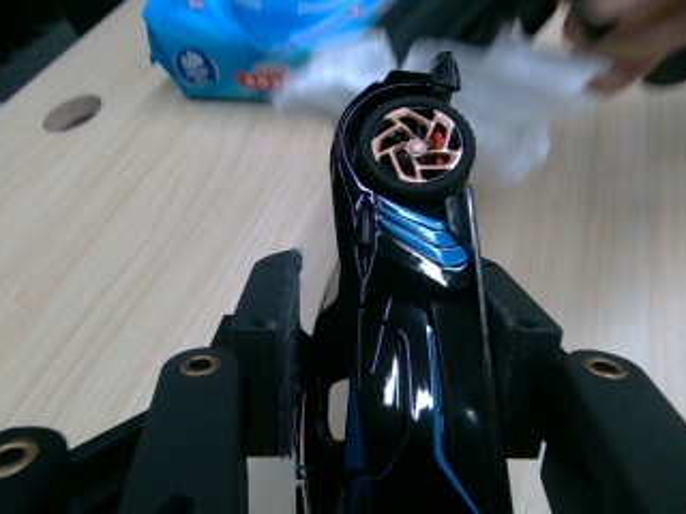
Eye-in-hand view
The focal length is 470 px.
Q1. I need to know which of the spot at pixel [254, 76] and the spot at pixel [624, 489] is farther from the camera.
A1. spot at pixel [254, 76]

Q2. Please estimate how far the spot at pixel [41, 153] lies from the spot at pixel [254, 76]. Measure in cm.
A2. 17.7

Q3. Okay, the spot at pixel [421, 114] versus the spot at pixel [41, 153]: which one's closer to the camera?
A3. spot at pixel [421, 114]

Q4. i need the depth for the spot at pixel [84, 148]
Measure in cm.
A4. 34.1

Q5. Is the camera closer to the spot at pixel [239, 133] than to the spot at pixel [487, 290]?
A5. no

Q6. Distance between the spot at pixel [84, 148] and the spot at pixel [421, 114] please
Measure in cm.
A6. 33.1

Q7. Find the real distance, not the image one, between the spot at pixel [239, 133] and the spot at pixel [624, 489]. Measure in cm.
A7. 31.2

